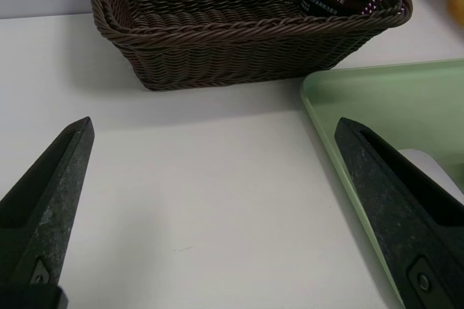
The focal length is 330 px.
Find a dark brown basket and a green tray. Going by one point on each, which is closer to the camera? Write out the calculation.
Dark brown basket: at (198, 36), depth ≈ 26.1 cm
Green tray: at (433, 104), depth ≈ 35.2 cm
Comparison: 26.1 < 35.2
Closer to the camera: dark brown basket
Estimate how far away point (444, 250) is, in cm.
6.9
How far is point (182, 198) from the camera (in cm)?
28.3
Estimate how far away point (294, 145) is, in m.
0.32
